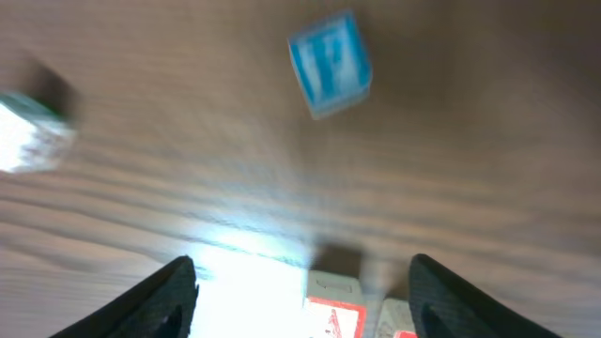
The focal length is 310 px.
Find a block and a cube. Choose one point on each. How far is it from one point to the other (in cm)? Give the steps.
Block: pixel (332, 304), depth ≈ 15.1 cm
Cube: pixel (395, 320), depth ≈ 15.9 cm
Difference across the image ≈ 3.6 cm
Depth difference = 15.9 − 15.1 = 0.8 cm
Straight-line distance = √(difference across the image² + depth difference²) = √(3.6² + 0.8²) = 3.7 cm
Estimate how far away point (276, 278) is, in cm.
18.1
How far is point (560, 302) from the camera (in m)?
0.172
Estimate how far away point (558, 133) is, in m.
0.163
